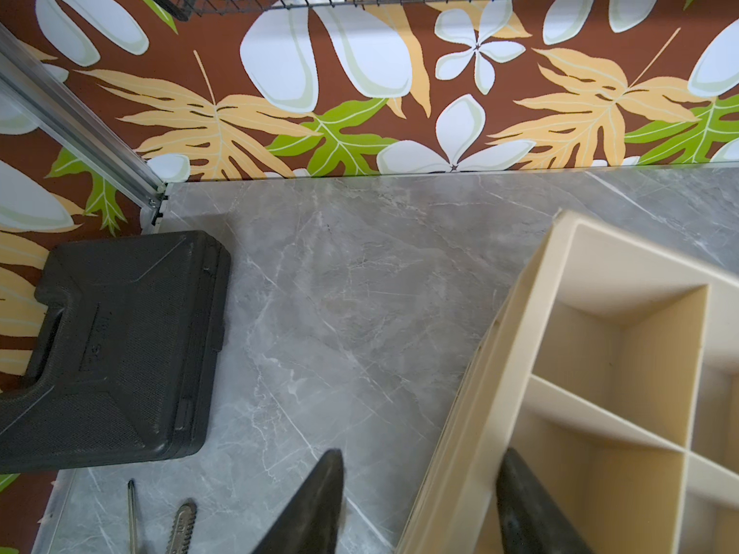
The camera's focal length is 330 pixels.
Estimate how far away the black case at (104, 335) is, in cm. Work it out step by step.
True span ≈ 22.6 cm
Opposite edges: (92, 465), (114, 239)
Apparent span = √((114 − 92)² + (465 − 239)²) = 227 px
Depth = focal length × true span ÷ apparent span = 330 × 22.6 ÷ 227 = 32.9 cm
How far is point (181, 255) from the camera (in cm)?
36.9
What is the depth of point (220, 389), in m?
0.376
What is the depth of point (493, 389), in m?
0.093
